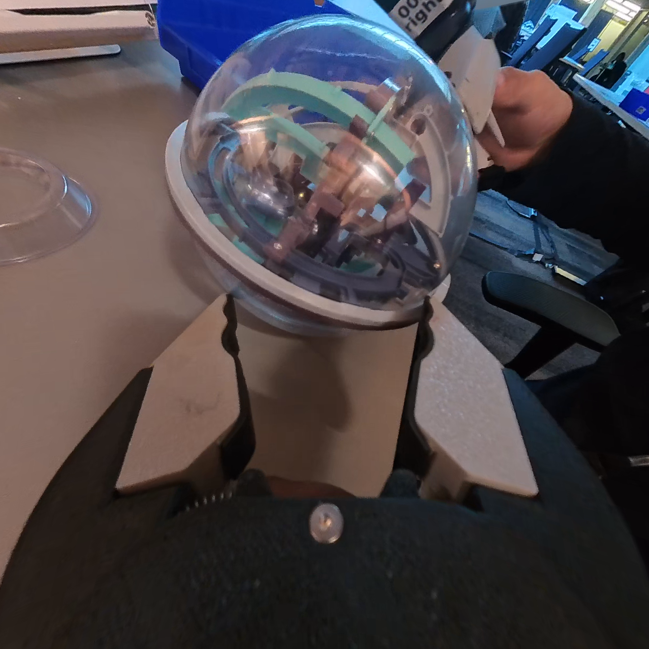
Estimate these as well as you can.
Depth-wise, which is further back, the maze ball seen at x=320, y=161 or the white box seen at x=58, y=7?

white box

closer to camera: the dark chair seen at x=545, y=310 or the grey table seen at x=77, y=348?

grey table

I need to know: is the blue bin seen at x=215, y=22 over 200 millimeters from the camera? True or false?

true

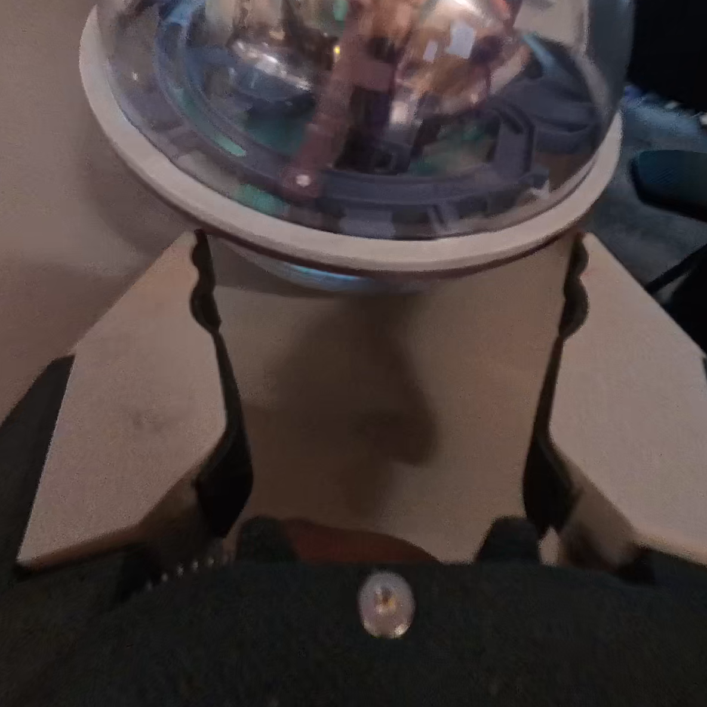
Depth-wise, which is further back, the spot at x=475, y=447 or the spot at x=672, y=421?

spot at x=475, y=447

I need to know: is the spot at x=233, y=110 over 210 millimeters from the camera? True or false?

false

